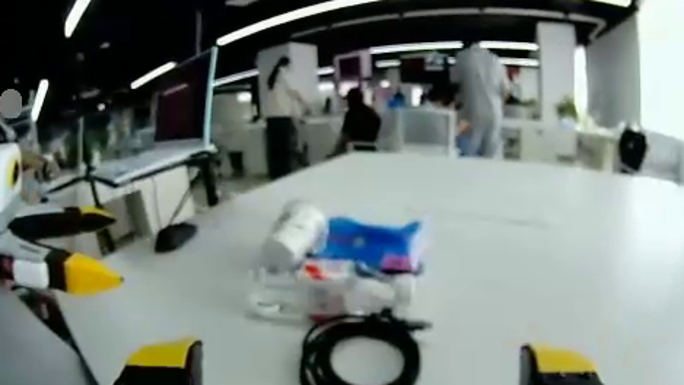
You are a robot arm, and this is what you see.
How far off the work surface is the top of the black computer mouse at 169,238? It reaches 2.4cm.
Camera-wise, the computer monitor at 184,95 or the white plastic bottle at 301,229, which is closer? The white plastic bottle is closer to the camera.
